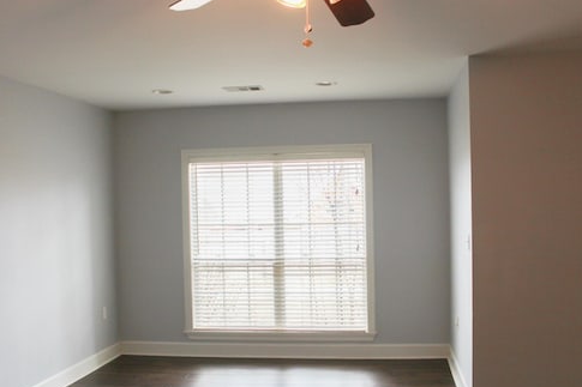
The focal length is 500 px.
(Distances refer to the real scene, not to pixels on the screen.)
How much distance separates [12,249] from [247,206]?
1.99m

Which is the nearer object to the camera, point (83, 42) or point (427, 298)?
point (83, 42)

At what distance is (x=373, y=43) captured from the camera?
3038 millimetres

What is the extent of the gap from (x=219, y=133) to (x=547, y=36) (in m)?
3.04

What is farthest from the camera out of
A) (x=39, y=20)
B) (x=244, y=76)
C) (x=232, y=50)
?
(x=244, y=76)

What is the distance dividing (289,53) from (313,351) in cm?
284

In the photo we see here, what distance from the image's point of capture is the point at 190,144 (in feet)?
16.4

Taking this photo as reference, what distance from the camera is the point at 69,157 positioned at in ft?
14.6

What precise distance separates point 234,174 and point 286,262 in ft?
3.30

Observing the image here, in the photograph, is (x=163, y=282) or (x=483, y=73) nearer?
(x=483, y=73)

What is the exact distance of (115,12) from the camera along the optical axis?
8.35 ft

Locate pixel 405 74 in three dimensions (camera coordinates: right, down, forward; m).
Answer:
(0.87, -0.90, 3.78)

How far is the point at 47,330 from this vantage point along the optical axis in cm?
406

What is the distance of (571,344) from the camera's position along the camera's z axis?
10.4ft

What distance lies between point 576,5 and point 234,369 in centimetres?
376

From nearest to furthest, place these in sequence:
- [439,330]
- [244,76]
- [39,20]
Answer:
[39,20], [244,76], [439,330]

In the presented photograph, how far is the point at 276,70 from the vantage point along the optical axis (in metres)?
3.64

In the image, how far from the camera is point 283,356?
4754 millimetres

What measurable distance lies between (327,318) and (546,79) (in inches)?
111

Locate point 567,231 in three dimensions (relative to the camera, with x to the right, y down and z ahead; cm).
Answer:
(184, 26, 320)

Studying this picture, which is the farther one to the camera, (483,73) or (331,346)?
(331,346)

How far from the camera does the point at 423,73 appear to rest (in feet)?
12.3

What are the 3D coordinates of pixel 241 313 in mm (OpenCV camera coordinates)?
(-482, 1185, 4904)
